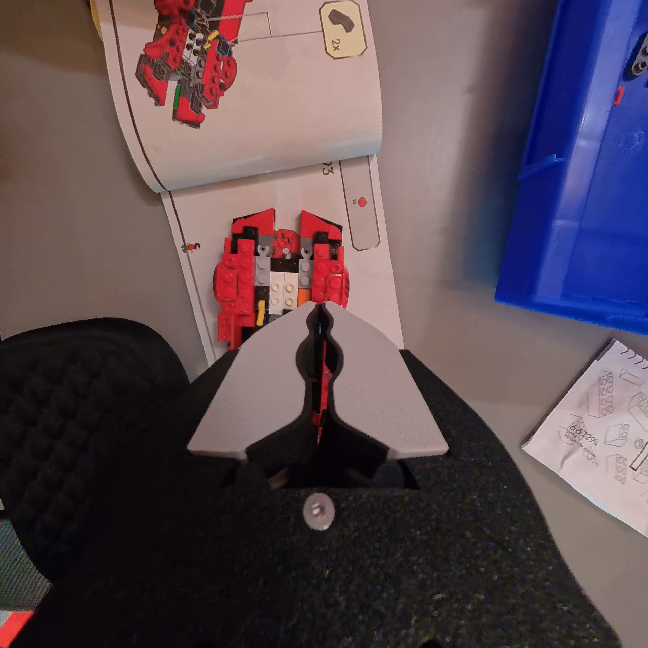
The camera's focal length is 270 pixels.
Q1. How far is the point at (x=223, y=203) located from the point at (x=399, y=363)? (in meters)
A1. Approx. 0.14 m

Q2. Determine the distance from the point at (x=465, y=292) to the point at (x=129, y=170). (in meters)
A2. Approx. 0.21 m

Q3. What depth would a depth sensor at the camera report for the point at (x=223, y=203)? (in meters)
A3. Approx. 0.16 m

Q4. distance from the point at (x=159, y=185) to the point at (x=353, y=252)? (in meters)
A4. Approx. 0.11 m

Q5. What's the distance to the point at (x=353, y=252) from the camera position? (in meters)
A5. Approx. 0.17 m

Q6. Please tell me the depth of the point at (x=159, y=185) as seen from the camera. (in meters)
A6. Approx. 0.15 m

